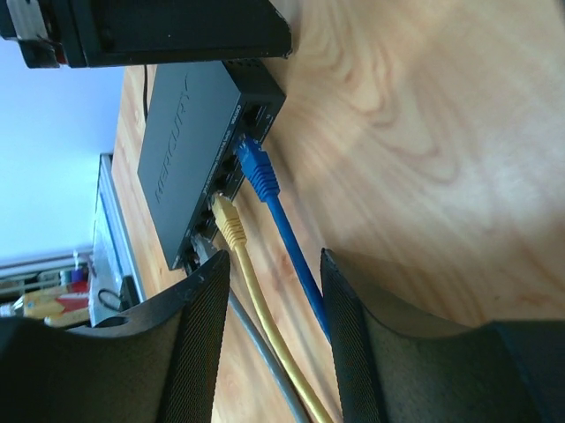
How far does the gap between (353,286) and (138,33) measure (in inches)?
4.23

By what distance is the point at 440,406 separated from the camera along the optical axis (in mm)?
47

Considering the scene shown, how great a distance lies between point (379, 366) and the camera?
0.064 m

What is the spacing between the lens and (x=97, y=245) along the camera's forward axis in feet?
2.161

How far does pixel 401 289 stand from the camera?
0.122 m

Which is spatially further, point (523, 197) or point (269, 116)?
point (269, 116)

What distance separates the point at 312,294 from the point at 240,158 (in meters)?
0.074

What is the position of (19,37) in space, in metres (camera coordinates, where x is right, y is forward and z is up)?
(-0.070, 0.092, 0.047)

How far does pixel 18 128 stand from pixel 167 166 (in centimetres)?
36.3

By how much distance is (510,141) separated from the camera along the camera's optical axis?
0.291ft

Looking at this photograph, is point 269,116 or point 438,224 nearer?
point 438,224

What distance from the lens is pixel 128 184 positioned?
0.432 metres

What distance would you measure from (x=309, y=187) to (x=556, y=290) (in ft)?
0.312

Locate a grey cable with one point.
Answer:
(271, 364)

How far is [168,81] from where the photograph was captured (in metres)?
0.209

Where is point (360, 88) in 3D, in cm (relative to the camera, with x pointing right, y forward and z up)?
(3.0, 12.6, 4.5)

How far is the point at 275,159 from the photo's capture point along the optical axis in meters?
0.173

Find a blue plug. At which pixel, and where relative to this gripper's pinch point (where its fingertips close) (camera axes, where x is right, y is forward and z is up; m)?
(256, 167), offset (-0.009, 0.006, 0.039)

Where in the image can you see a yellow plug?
(228, 220)

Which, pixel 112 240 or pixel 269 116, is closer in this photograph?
pixel 269 116
